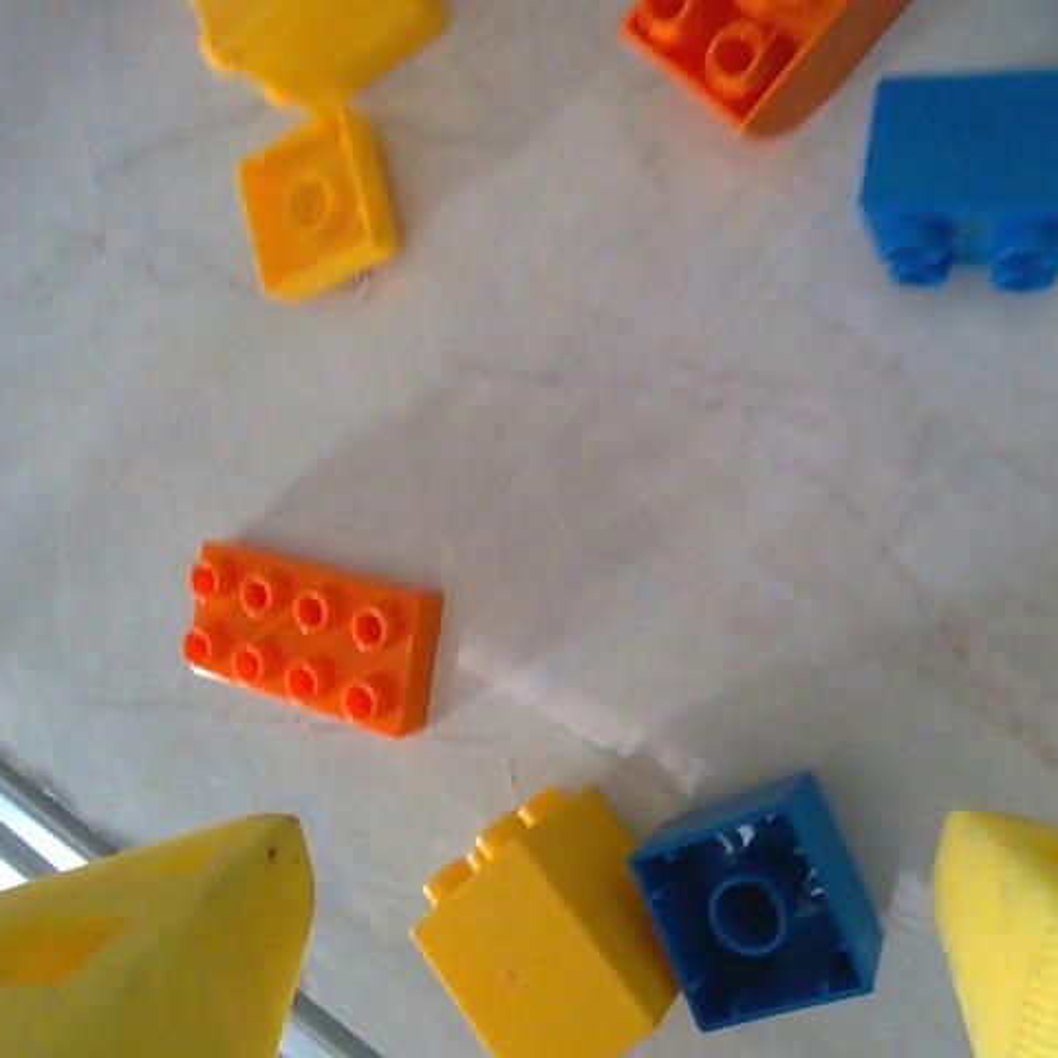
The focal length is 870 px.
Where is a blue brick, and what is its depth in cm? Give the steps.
Pixel: (757, 898)
Edges: (666, 949), (857, 869)
Apparent size = √((857 − 666)² + (949 − 869)²) = 207 px
Actual size ≈ 3.6 cm
Depth = focal length × actual size / apparent size = 870 × 3.6 / 207 = 15.1 cm
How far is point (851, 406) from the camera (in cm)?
15.5
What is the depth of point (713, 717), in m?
0.167
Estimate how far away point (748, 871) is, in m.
0.143
